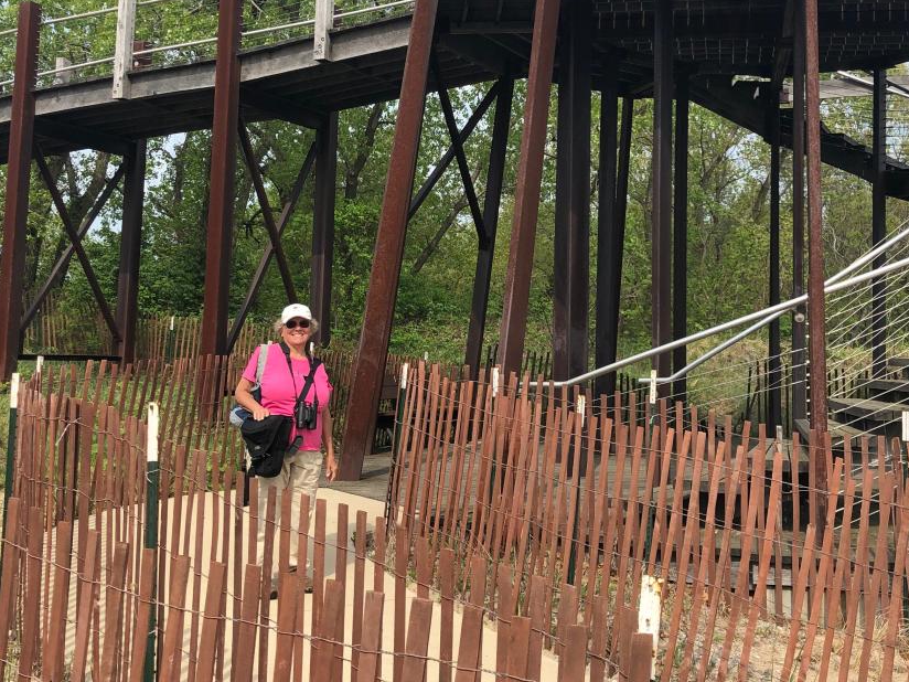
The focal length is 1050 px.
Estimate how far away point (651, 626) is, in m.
2.416
